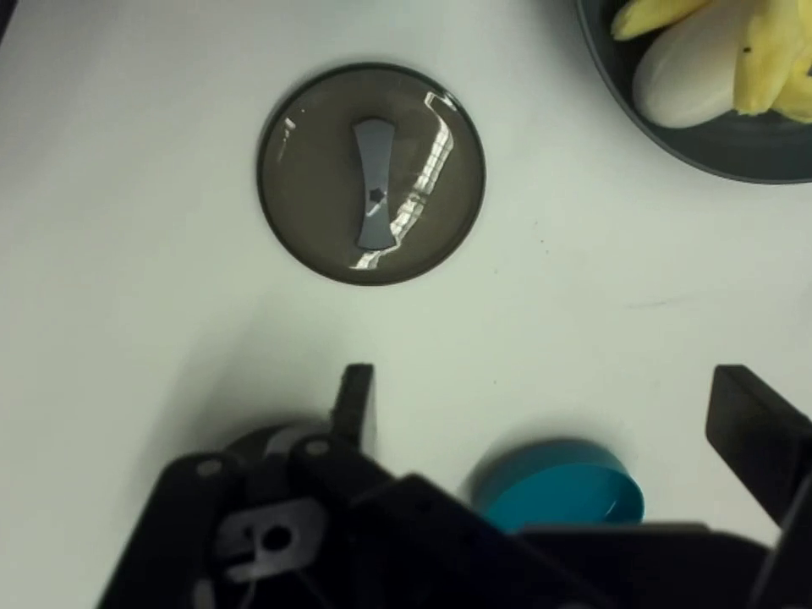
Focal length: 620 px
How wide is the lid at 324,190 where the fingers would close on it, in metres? 0.114 metres
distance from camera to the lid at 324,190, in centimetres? 30.7 centimetres
